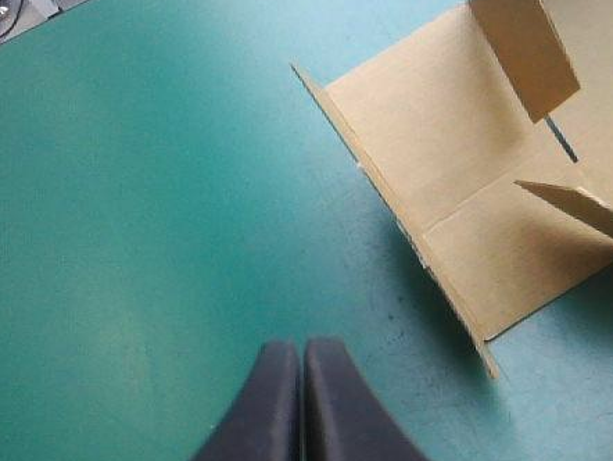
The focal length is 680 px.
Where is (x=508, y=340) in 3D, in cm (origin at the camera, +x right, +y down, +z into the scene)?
(11.9, 6.5, 40.9)

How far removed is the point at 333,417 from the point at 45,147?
57.2 centimetres

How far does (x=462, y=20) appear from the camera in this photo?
1.618 feet

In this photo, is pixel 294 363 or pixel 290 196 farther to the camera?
pixel 290 196

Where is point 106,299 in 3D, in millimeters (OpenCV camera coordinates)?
(-148, 51, 507)

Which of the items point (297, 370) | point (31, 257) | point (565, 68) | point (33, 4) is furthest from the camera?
point (33, 4)

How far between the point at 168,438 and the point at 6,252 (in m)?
0.23

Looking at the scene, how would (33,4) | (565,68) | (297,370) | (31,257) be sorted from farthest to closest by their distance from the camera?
(33,4), (31,257), (565,68), (297,370)

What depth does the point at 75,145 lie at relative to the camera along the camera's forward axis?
0.59 metres

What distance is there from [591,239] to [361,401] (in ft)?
1.21

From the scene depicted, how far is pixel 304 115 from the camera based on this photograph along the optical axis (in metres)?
0.53

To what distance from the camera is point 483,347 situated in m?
0.40

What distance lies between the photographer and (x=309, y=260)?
473 mm

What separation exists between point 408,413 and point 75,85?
428 mm

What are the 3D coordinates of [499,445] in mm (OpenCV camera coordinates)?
(106, 118, 385)

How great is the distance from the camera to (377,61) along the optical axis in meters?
0.50

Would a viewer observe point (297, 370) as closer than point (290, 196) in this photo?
Yes

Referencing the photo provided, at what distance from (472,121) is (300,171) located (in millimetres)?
128

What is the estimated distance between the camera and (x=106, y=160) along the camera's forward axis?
1.883 ft

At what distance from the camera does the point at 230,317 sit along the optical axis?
1.542ft

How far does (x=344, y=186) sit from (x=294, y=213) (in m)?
0.04

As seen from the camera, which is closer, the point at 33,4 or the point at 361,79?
the point at 361,79

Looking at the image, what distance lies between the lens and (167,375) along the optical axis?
0.46 metres
